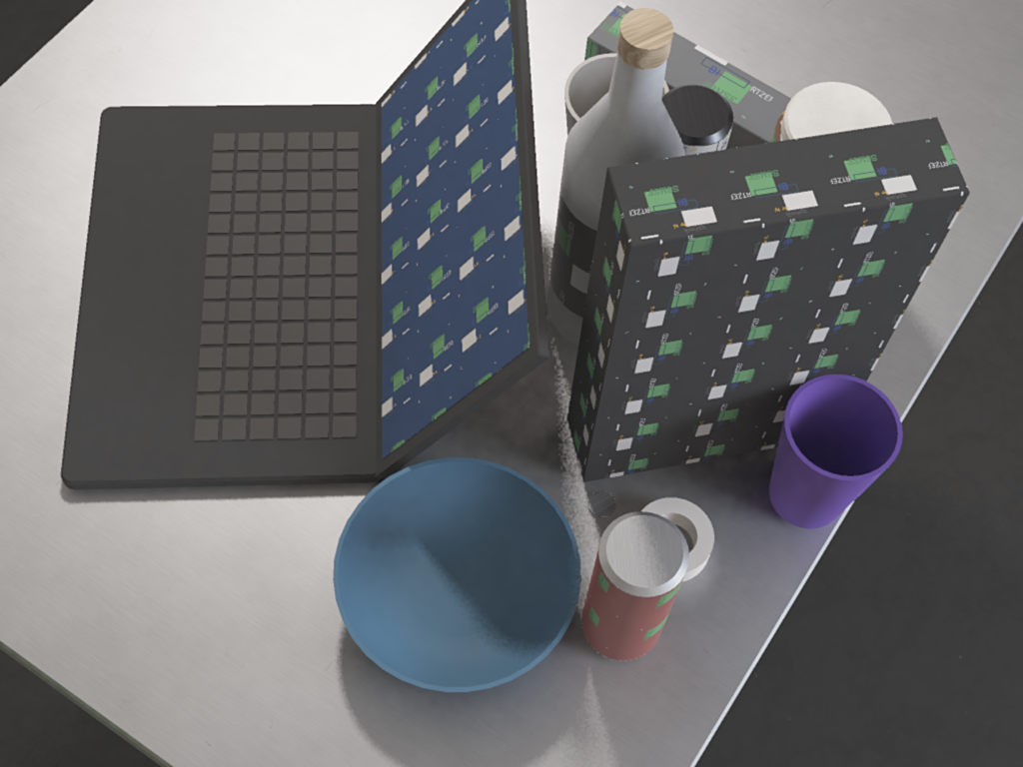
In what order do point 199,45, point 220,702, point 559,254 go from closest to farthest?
point 220,702 < point 559,254 < point 199,45

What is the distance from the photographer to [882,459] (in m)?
0.927

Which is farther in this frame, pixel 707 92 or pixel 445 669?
pixel 707 92

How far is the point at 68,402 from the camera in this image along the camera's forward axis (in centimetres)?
100.7

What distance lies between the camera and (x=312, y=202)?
1090mm

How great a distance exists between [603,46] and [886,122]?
259 mm

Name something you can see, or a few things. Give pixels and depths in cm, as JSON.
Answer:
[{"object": "cup", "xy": [836, 443], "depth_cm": 98.6}, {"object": "laptop", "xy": [311, 275], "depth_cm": 106.0}]

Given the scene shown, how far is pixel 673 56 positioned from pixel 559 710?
1.712 feet

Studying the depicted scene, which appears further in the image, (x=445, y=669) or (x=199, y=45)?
(x=199, y=45)

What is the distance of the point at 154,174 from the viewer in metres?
1.097

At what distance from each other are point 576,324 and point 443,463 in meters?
0.150

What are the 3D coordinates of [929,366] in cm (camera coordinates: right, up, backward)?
(30.7, 1.3, -105.8)

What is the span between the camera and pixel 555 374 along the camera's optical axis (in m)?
1.044

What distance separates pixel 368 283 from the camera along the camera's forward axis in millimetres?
1059

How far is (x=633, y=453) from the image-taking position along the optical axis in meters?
0.978

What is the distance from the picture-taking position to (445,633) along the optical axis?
37.25 inches

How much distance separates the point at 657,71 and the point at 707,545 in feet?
1.065

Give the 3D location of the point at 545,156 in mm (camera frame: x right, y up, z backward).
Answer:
(27, 179, -1134)
